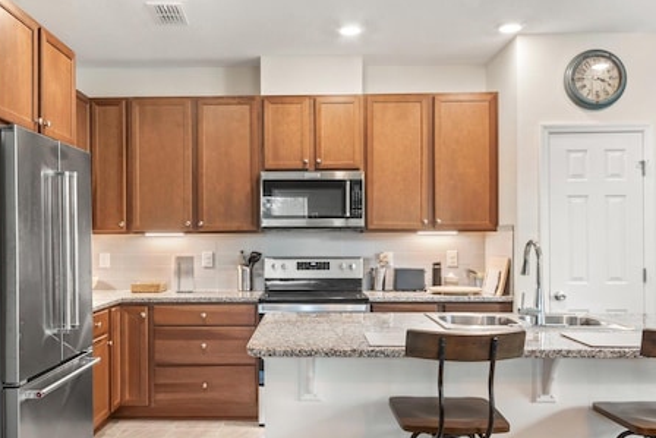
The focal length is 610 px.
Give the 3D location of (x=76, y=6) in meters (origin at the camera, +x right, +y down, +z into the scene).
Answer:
(-1.48, -1.25, 3.53)

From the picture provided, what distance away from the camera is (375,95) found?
4534 mm

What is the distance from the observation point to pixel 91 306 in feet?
10.6

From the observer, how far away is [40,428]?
8.57 ft

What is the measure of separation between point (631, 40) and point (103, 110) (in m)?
3.74

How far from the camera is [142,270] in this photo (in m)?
4.79

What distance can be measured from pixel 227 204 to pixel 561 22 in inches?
101

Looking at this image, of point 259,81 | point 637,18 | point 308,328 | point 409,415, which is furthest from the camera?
point 259,81

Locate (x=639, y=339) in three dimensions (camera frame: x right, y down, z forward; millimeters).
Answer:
(1195, 464, 2387)

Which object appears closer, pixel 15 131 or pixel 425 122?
pixel 15 131

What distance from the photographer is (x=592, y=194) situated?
4.20 meters

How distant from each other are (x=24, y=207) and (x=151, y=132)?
2064 millimetres

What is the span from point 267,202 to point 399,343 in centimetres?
234

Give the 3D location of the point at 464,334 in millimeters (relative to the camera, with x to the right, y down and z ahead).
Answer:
(460, 391, 2057)

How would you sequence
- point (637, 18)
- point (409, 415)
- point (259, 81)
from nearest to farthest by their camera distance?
point (409, 415), point (637, 18), point (259, 81)

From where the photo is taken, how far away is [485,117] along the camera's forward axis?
4.57 m

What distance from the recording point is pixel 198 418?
421cm

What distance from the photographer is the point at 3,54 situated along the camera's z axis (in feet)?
8.39

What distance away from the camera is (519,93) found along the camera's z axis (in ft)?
13.8

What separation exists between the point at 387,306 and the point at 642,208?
182cm

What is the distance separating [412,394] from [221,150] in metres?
2.65

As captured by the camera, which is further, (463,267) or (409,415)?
(463,267)
